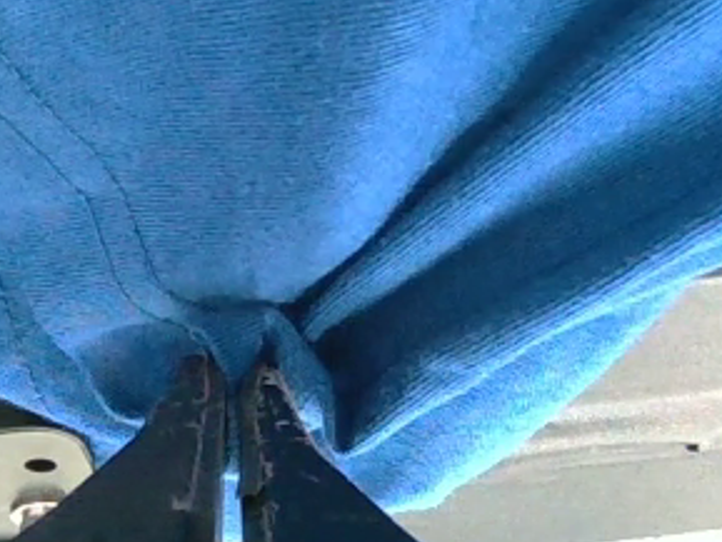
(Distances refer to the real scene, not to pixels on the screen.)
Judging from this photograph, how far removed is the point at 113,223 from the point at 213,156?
1.7 centimetres

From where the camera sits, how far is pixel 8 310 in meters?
0.135

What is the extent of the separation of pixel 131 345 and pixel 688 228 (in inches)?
3.05

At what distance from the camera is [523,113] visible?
12.6 centimetres

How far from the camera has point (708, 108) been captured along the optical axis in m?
0.126

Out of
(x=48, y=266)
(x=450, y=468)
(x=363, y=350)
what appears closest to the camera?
(x=48, y=266)

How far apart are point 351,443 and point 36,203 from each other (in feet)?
0.198

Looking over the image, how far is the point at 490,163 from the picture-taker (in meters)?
0.129

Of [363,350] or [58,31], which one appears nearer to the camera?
[58,31]

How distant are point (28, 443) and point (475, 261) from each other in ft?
0.339

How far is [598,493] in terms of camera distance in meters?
0.239

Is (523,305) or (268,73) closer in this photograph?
(268,73)

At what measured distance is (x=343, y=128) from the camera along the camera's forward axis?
11.9 cm

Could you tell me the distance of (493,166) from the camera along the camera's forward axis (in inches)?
5.08

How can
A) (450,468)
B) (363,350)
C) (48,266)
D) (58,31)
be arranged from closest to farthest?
1. (58,31)
2. (48,266)
3. (363,350)
4. (450,468)

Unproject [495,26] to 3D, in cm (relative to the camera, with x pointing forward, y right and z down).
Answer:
(11.7, 1.6, -2.9)

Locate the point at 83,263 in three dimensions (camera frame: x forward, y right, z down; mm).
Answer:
(131, -38, -1)

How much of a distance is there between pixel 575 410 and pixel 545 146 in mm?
95

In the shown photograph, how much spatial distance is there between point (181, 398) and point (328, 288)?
0.034 meters

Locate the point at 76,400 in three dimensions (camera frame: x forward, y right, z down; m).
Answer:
(0.143, -0.043, 0.019)

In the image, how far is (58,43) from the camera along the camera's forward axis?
0.357 feet

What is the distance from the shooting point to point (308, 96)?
0.116 meters
